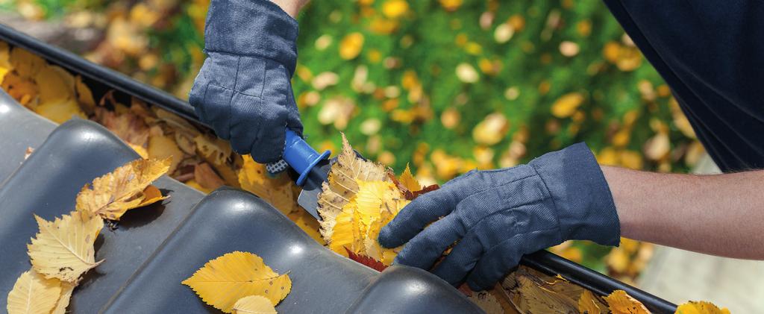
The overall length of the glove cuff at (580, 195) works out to 4.1 inches.
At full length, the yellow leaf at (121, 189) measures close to 3.9 inches.
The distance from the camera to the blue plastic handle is 39.3 inches.
